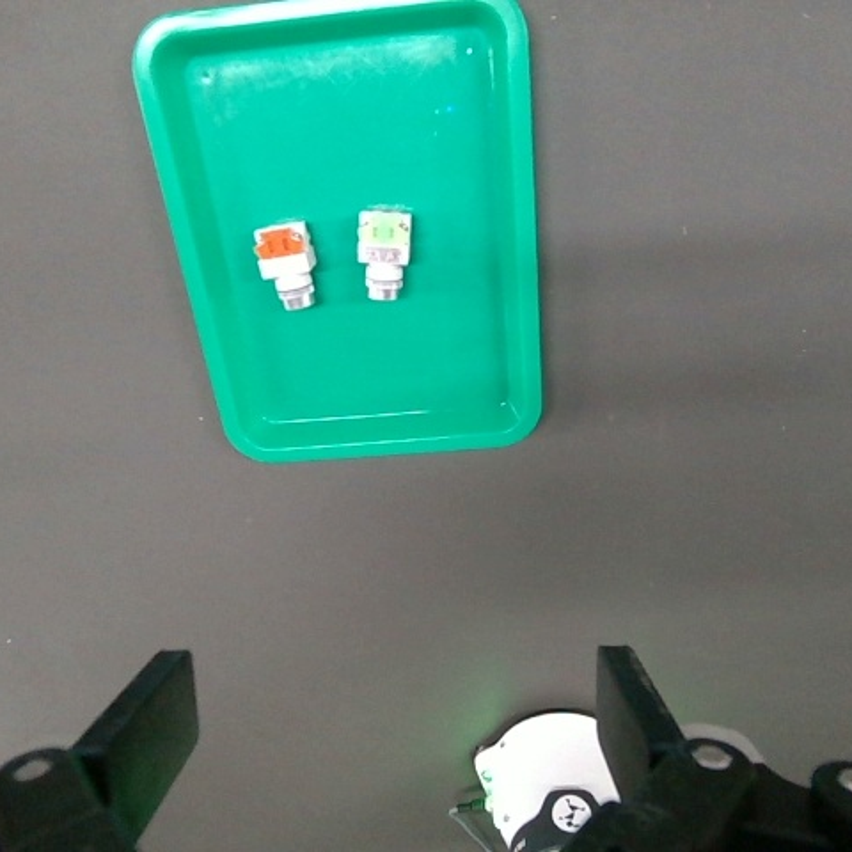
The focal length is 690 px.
the green tray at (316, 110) offset from gripper (L/R)	8cm left
gripper advance to level with the green tray	35cm
